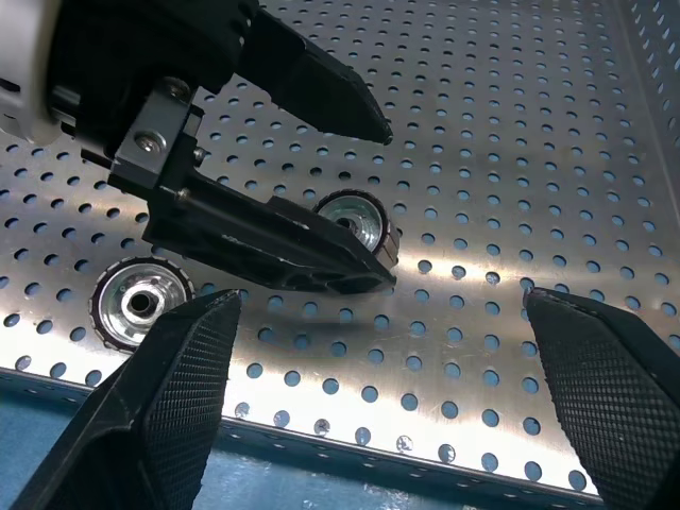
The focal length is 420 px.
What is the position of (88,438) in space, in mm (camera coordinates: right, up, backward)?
(-33, -25, -56)

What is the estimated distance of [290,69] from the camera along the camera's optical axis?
0.165m

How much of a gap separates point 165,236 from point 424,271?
0.425 ft

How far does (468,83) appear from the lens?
295mm

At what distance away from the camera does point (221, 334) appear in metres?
0.092

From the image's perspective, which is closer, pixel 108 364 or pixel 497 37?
pixel 108 364

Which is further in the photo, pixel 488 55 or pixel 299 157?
pixel 488 55

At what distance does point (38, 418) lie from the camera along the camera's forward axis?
7.43 inches

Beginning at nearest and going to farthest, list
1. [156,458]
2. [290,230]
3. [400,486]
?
1. [156,458]
2. [290,230]
3. [400,486]

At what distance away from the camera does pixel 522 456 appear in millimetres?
165

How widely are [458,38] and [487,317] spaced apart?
23.5 cm

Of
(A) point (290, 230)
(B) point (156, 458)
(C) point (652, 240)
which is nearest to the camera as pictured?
(B) point (156, 458)

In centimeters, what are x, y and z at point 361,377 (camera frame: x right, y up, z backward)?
(1.2, -5.3, -18.3)

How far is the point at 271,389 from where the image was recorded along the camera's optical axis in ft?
0.581

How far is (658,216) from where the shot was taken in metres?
0.229

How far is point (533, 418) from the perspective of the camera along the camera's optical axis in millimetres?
173

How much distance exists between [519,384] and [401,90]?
0.660ft

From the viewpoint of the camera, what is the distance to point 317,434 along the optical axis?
0.553 ft

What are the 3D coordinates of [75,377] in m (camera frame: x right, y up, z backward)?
(-0.109, -0.052, -0.177)

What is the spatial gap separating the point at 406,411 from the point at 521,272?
0.093m

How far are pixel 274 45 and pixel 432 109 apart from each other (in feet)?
0.491

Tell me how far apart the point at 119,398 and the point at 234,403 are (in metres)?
0.119

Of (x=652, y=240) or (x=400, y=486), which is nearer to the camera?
(x=400, y=486)
